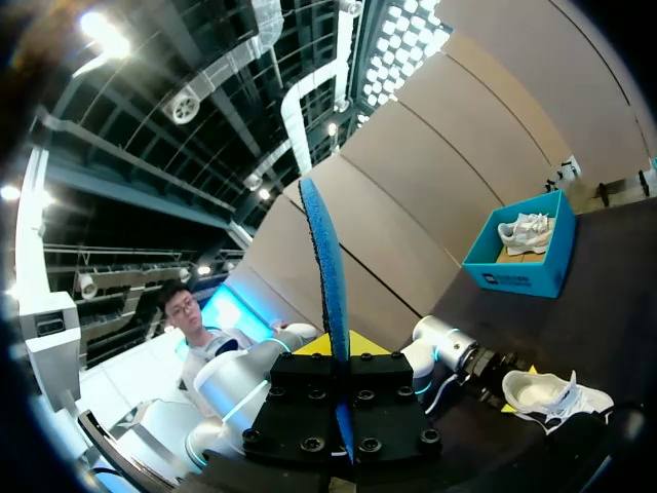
[request] What is the distance between the camera and pixel (234, 114), in m? Number only.
[reply] 4.44
[request] Need the farther of pixel (496, 299) and pixel (195, 156) from the camera.
[reply] pixel (195, 156)
[request] distance camera pixel (492, 312)
[m] Number only.
[reply] 0.57
[request] Find the depth of pixel (384, 80). [m] Number only.
[reply] 4.72
[request] How far is pixel (195, 156) to pixel (384, 80), in m? Number only.
[reply] 5.90
[request] I wonder if pixel (357, 73) is further away from the camera than pixel (340, 173). Write 1 for yes and 0 for no.
[reply] 1
[request] How far apart are pixel (496, 299) and pixel (234, 114) in real space, point to point, in m? Number only.
[reply] 6.47
